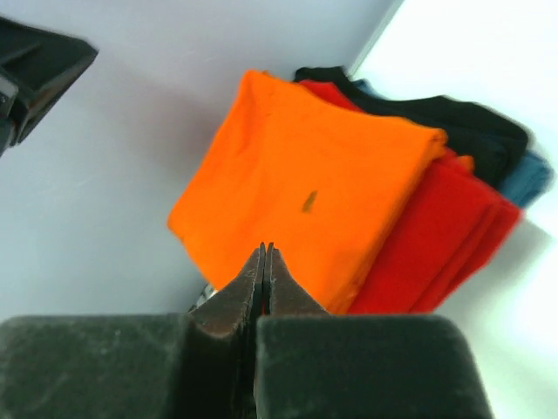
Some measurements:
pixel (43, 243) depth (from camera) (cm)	42.3
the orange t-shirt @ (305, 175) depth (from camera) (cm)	28.6
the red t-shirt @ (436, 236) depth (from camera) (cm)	21.1
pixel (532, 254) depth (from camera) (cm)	23.7
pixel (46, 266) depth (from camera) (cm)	44.2
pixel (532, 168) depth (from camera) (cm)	24.2
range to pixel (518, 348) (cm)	23.0
